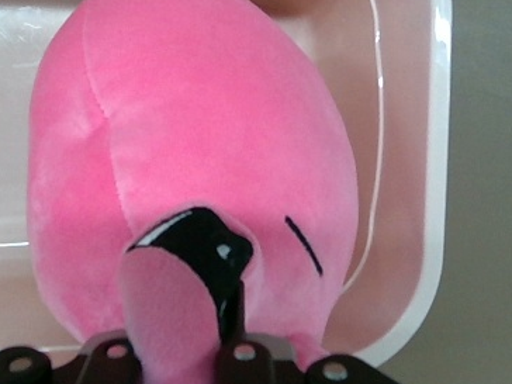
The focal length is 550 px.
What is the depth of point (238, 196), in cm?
17.5
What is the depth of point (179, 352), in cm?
11.8
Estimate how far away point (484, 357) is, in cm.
45.3
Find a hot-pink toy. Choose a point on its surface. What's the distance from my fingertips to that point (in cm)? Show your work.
Where the fingertips would meet: pixel (202, 312), depth: about 16.4 cm
Hot-pink toy: pixel (193, 172), depth: about 17.7 cm
Ahead = object depth - fingertip depth = 17.7 - 16.4 = 1.3 cm
Right of the fingertips: about -0.4 cm
Down from the fingertips: about -4.1 cm
Total distance = sqrt(ahead^2 + right^2 + down^2) = sqrt(1.3^2 + (-0.4)^2 + (-4.1)^2) = 4.3 cm
